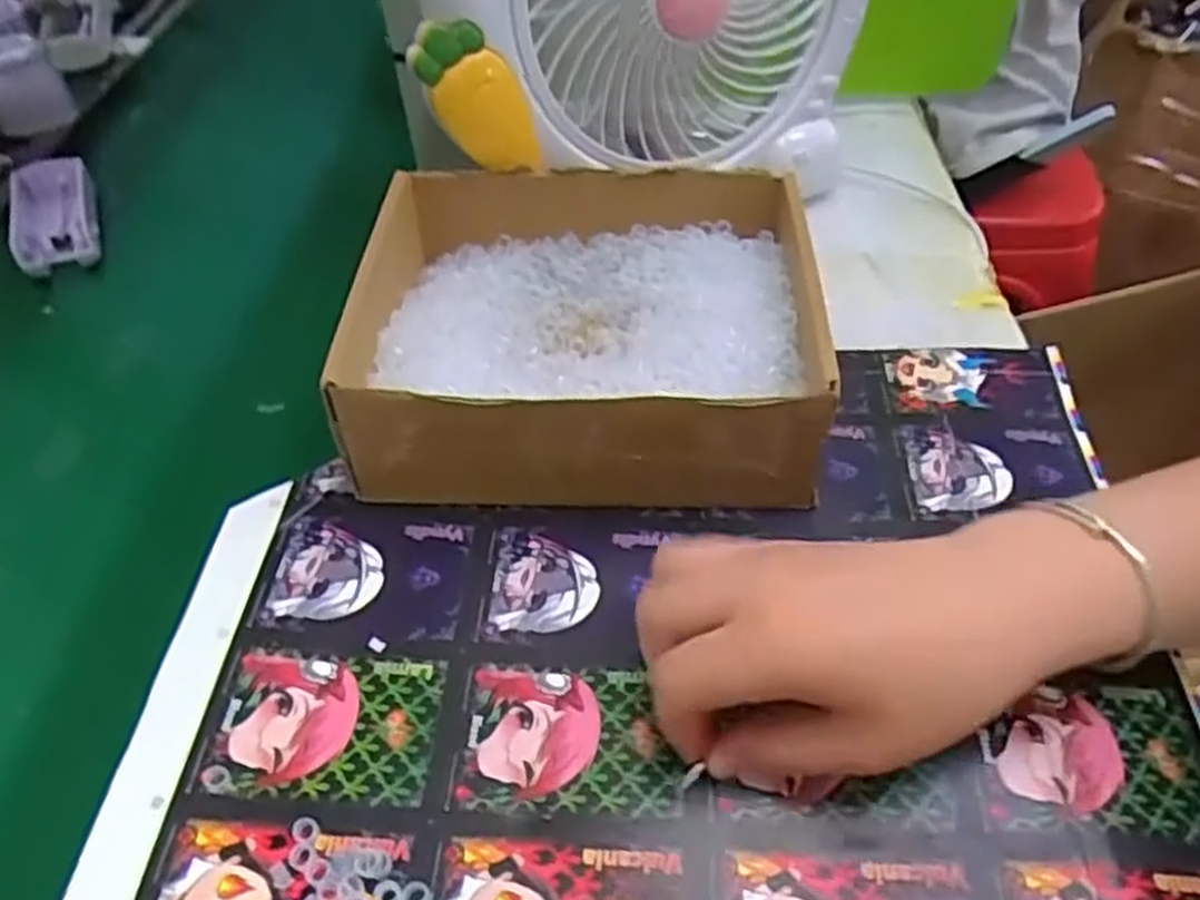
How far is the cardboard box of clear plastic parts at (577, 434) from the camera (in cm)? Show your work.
Endpoints: (323, 366), (838, 363)
Real size ~ 25.2 cm
Size in pixels = sqrt((838 - 323)**2 + (366 - 363)**2) = 515 px
Focal length ~ 880 px
Depth = focal length * real size / size in pixels = 880 * 25.2 / 515 = 43.1 cm
